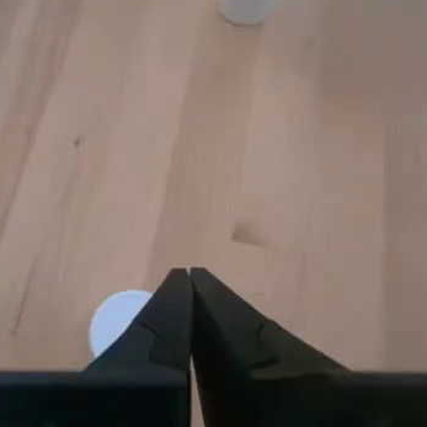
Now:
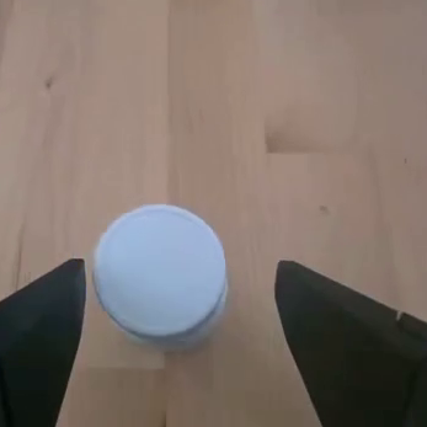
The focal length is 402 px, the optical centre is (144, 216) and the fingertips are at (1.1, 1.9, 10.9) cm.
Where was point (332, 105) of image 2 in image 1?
[289, 212]
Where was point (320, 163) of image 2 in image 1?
[268, 256]
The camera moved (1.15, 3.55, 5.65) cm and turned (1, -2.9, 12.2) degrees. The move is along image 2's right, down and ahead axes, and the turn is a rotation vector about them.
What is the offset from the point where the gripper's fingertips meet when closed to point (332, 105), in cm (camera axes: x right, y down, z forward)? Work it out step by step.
Same point in image 1: (289, 212)
Lens distortion: small
With the camera's turn undone = (289, 212) rotated by (-1, 2.9, -12.2) degrees = (309, 186)
Disparity in y = 186 - 105 = 81 px
Pixels from centre = 186 - 216 = -30 px
Depth = (focal length · move down - pixels from centre · move ahead) / disparity = (402 · 3.55 - (-30) · 5.65) / 81 = (1427.1 - (-169.5)) / 81 = 1596.6 / 81 = 19.7 cm
Right of the camera = (x - centre x) · depth / focal length = (332 - 144) · 19.7 / 402 = 9.2 cm
Down from the camera = (y - centre y) · depth / focal length = (105 - 216) · 19.7 / 402 = -5.4 cm
From the fingertips = (right, down, depth) - fingertips = (9.2, -5.4, 19.7) - (1.1, 1.9, 10.9) = (8.1, -7.3, 8.8) cm
Between the fingers? no
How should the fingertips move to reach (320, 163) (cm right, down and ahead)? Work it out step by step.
Same point in image 1: (268, 256)
Lens distortion: small
With the camera's turn undone = (268, 256) rotated by (-1, 2.9, -12.2) degrees = (297, 234)
Disparity in y = 234 - 163 = 71 px
Pixels from centre = 234 - 216 = 18 px
Depth = (focal length · move down - pixels from centre · move ahead) / disparity = (402 · 3.55 - 18 · 5.65) / 71 = (1427.1 - 101.7) / 71 = 1325.4 / 71 = 18.7 cm
Right of the camera = (x - centre x) · depth / focal length = (320 - 144) · 18.7 / 402 = 8.2 cm
Down from the camera = (y - centre y) · depth / focal length = (163 - 216) · 18.7 / 402 = -2.5 cm
From the fingertips = (right, down, depth) - fingertips = (8.2, -2.5, 18.7) - (1.1, 1.9, 10.9) = (7.1, -4.4, 7.8) cm
Between the fingers? no
